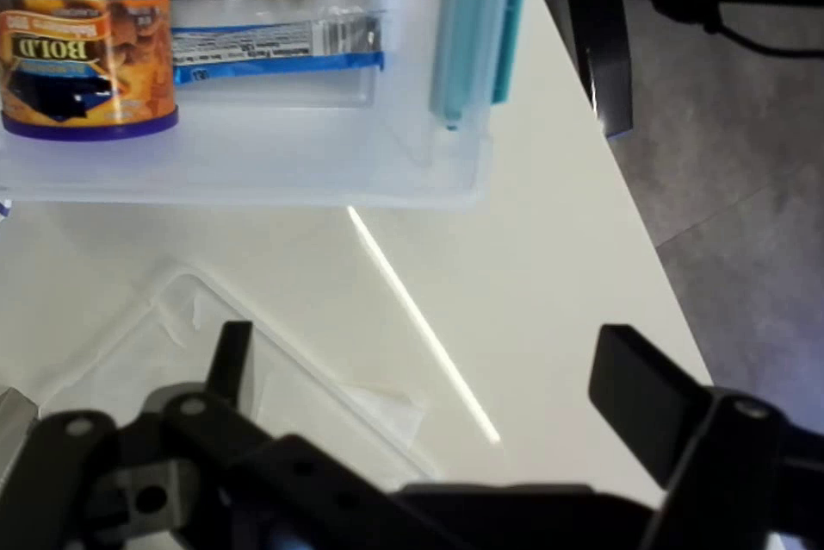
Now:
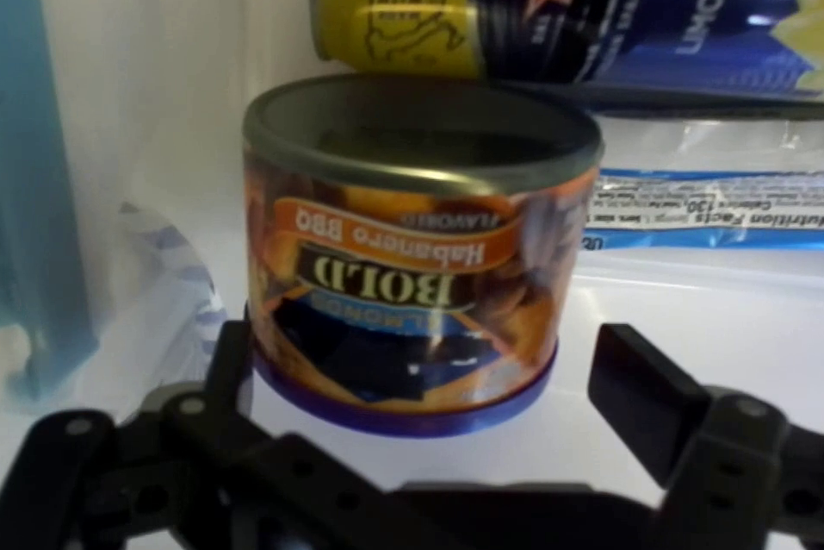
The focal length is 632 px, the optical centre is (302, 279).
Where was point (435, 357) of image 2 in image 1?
[87, 90]
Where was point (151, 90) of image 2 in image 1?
out of view
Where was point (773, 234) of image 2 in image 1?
[287, 61]
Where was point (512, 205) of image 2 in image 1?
[103, 5]
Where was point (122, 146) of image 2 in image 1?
out of view
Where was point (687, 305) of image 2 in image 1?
[278, 120]
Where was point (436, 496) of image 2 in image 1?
on the gripper
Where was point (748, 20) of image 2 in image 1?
out of view
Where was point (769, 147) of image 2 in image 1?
[265, 11]
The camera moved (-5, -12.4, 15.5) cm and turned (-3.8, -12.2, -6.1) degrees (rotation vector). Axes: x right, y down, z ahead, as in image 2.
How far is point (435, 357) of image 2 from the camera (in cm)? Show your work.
Match in image 1: (87, 90)
Lens distortion: small
Without the rotation = (87, 90) rotated by (3.8, 12.2, 6.1) degrees = (248, 38)
Disparity in y = 38 − 357 = -319 px
Pixels from centre = 38 − 279 = -241 px
Depth = (focal length × move down − pixels from centre × move ahead) ÷ disparity = (632 × (-12.4) − (-241) × 15.5) ÷ (-319) = (-7836.8 − (-3735.5)) ÷ (-319) = -4101.3 ÷ (-319) = 12.9 cm
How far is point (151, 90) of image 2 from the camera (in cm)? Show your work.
Match in image 1: out of view, so can't triangulate
Estimated depth ≈ 20.4 cm
